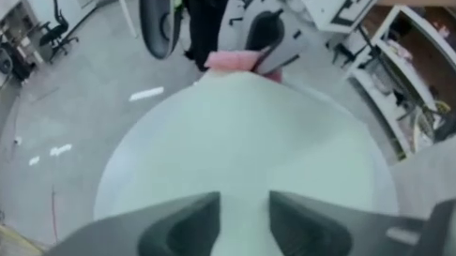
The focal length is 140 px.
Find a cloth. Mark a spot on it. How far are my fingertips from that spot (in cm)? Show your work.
Where the fingertips would meet: at (253, 189), depth ~ 11.0 cm
Cloth: at (230, 62), depth ~ 17.0 cm
Ahead = object depth - fingertip depth = 17.0 - 11.0 = 6.0 cm
Right of the fingertips ~ -2.5 cm
Down from the fingertips ~ -13.2 cm
Distance = sqrt(ahead**2 + right**2 + down**2) = sqrt(6.0**2 + (-2.5)**2 + (-13.2)**2) = 14.7 cm
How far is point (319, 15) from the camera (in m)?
0.088
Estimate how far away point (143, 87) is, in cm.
104.8
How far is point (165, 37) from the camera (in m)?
0.662
